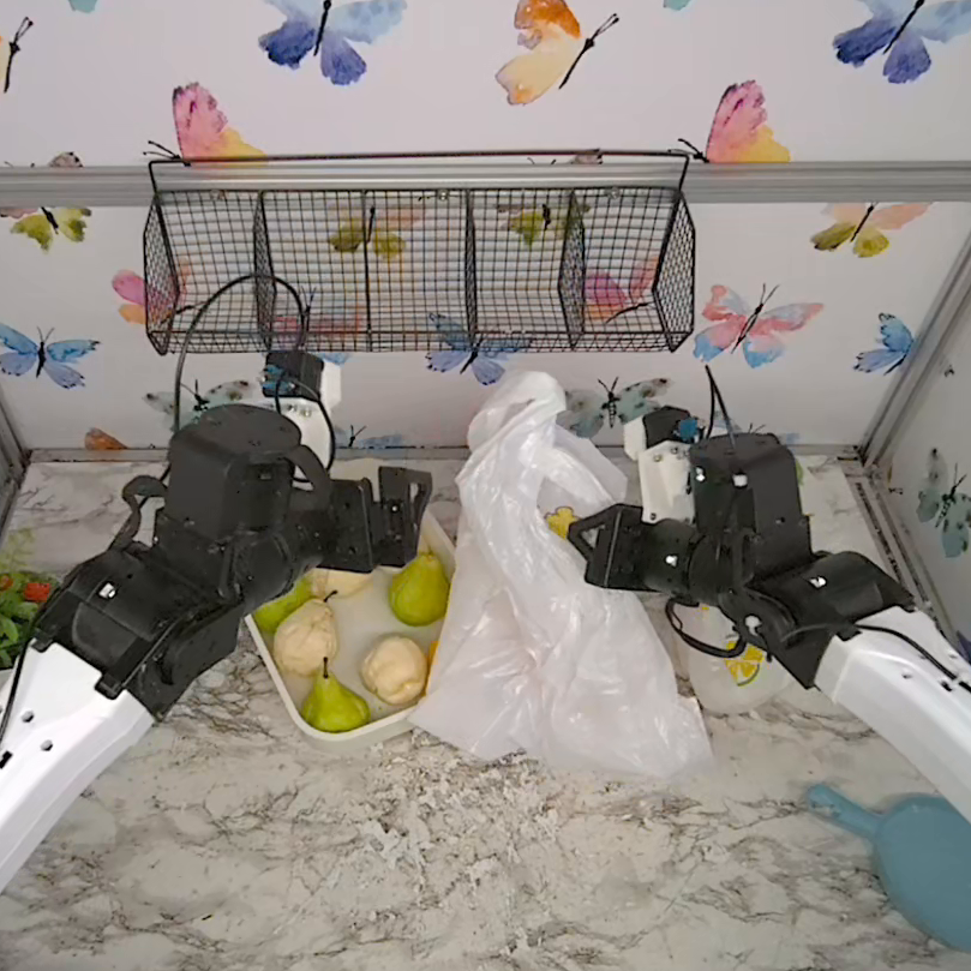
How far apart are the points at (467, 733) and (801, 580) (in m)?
0.39
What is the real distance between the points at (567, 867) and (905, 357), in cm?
77.7
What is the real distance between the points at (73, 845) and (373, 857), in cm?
29.7
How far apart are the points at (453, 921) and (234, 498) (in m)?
0.55
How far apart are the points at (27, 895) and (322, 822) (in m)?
0.29
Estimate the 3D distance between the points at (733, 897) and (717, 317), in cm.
66.9
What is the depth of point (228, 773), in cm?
94.7
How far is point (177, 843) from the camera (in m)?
0.90
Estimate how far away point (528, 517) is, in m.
0.77
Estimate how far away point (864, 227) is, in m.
1.02
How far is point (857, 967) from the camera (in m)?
0.83
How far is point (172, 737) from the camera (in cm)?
96.9
